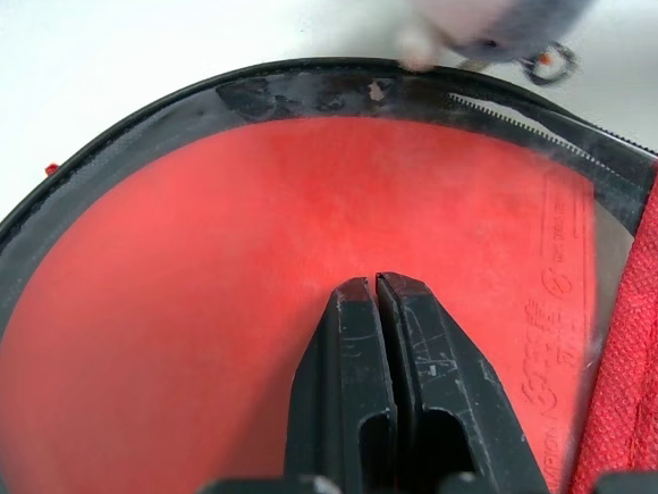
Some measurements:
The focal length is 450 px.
For this image, determine the depth of the spot at pixel x=309, y=183. (in mm) No need to be exact.
Answer:
126
Say the depth of the table tennis paddle at x=251, y=295. (in mm) No need to be exact.
Answer:
108
Check which of the spot at pixel x=648, y=145 and the spot at pixel x=428, y=409 is farther from the camera.
Answer:
spot at pixel x=648, y=145
